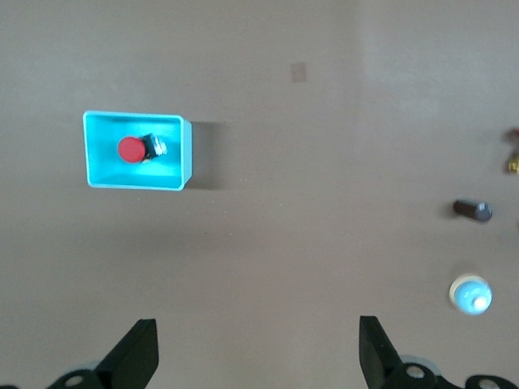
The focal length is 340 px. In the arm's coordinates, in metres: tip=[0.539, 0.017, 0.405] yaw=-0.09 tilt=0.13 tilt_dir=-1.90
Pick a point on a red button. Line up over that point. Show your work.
Red button: at (131, 147)
Spot straight below the gripper: (283, 181)
Gap right in the picture ≈ -0.211 m
Gap up in the picture ≈ 0.066 m
Picture right, in the arm's axes = (cos(yaw), sin(yaw)) = (cos(-0.09), sin(-0.09)) = (0.996, -0.090)
Picture up, in the arm's axes = (-sin(yaw), cos(yaw)) = (0.090, 0.996)
Move = gap right * picture right + gap up * picture up = -0.211 * (0.996, -0.090) + 0.066 * (0.090, 0.996) = (-0.204, 0.085) m
Goal = tip + move = (0.539, 0.017) + (-0.204, 0.085) = (0.335, 0.102) m
Length of the move = sqrt((-0.204)^2 + 0.085^2) = 0.221 m
Lined up before moving (within 0.02 m)? 0.221 >= 0.02, so no
